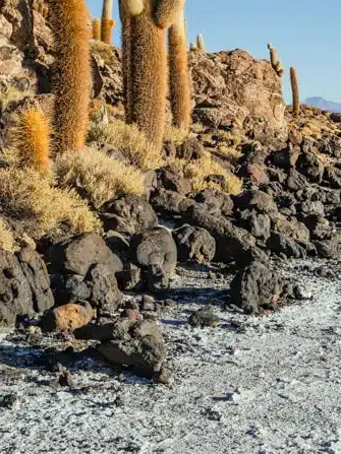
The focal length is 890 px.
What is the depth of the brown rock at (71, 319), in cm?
658.6
